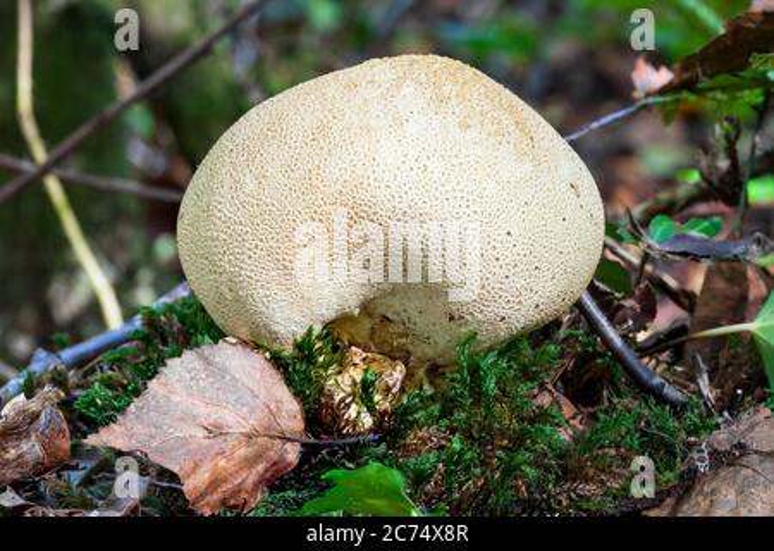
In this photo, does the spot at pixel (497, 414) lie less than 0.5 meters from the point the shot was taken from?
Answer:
yes
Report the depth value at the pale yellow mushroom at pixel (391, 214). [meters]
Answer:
0.312
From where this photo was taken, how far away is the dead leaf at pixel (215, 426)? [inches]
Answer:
12.2
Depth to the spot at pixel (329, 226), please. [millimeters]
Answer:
314
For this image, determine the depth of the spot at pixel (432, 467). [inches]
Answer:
12.4
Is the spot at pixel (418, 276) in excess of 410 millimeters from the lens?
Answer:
no
